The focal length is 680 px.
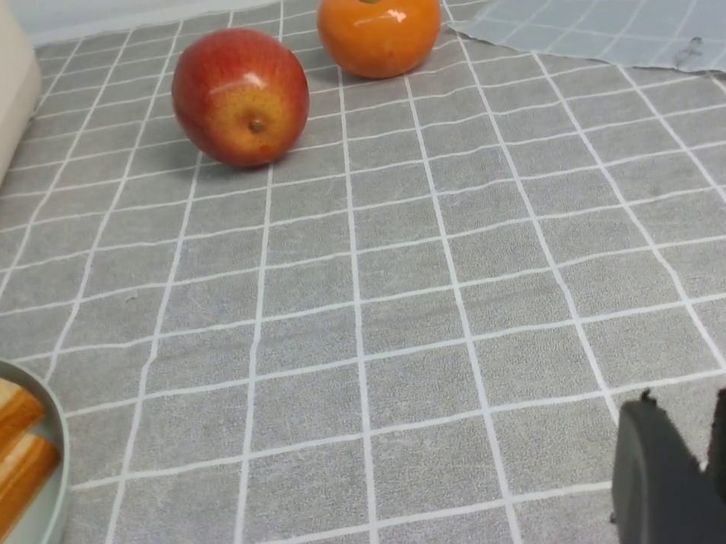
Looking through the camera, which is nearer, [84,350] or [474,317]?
[474,317]

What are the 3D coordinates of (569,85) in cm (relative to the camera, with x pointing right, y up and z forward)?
(13.7, 12.3, 44.8)

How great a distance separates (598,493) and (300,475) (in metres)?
0.108

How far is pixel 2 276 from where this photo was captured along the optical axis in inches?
15.65

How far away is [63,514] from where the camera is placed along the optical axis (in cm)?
25.6

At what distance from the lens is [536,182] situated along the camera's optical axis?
37.4 centimetres

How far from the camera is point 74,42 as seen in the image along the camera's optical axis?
670 millimetres

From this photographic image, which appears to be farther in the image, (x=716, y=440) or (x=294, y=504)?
(x=294, y=504)

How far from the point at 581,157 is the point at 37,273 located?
30.9 cm

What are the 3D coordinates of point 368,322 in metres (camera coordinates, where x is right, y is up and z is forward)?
(0.003, -0.023, 0.315)

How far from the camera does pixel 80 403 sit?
31.0 centimetres

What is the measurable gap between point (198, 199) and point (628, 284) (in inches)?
10.05

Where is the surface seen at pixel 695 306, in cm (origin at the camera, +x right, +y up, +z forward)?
(14.1, -1.5, 28.3)

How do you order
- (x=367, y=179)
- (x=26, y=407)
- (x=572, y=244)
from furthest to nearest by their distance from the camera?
(x=367, y=179) → (x=572, y=244) → (x=26, y=407)

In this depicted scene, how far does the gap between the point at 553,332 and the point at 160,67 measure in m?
0.436

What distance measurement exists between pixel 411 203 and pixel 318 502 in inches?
7.25

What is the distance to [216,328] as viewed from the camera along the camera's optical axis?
0.332m

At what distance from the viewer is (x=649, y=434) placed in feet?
0.308

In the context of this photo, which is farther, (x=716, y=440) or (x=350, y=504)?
(x=350, y=504)

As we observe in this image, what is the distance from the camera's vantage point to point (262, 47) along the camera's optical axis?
15.97 inches

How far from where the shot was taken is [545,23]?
52.3cm

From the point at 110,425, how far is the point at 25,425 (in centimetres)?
3.3

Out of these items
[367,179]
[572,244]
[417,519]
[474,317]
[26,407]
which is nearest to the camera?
[417,519]
